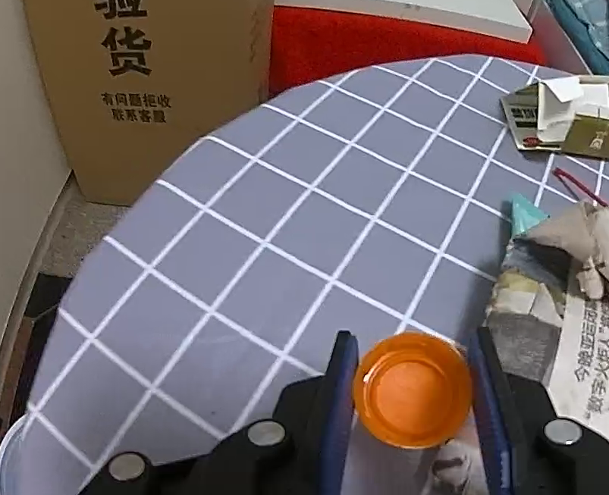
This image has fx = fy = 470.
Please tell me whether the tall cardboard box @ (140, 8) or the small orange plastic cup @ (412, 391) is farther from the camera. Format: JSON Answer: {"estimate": "tall cardboard box"}
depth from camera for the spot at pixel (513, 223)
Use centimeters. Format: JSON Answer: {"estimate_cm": 20.6}
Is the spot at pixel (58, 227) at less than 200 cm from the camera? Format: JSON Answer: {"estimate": true}
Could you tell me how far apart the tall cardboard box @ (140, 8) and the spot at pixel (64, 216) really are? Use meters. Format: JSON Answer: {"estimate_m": 0.599}
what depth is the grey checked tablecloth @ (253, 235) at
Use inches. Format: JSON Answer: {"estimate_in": 8.0}
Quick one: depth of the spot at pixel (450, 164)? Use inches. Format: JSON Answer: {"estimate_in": 9.3}
